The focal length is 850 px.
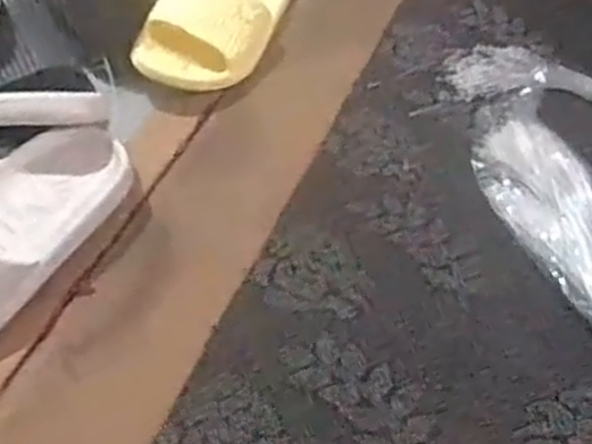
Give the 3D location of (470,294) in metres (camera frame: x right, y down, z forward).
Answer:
(0.146, 0.061, 0.699)

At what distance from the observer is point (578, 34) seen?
36.66 inches

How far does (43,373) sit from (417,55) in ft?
1.63

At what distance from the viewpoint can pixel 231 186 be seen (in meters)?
0.78

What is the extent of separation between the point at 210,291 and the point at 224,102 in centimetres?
22.9

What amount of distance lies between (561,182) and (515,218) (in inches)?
2.16

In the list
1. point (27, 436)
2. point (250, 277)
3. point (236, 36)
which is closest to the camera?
point (27, 436)

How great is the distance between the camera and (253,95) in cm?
86.9

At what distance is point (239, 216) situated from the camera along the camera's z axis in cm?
75.9

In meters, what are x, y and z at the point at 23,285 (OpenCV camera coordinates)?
(-0.197, 0.048, 0.656)

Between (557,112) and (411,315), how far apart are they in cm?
31.3

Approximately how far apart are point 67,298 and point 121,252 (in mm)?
60

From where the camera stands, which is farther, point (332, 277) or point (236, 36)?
point (236, 36)

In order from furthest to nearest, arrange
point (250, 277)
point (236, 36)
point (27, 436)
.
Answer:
point (236, 36)
point (250, 277)
point (27, 436)

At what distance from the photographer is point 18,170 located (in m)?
0.72

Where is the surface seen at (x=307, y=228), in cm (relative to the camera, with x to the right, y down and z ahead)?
(1.1, 0.6, 74.5)

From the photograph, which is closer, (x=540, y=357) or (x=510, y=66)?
(x=540, y=357)

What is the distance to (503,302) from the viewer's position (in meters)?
0.69

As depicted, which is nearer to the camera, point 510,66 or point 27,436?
point 27,436

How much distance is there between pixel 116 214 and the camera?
0.76 meters

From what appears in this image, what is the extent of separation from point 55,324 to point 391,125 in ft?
1.18

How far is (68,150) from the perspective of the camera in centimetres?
73.7

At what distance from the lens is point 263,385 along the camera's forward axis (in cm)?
63.4
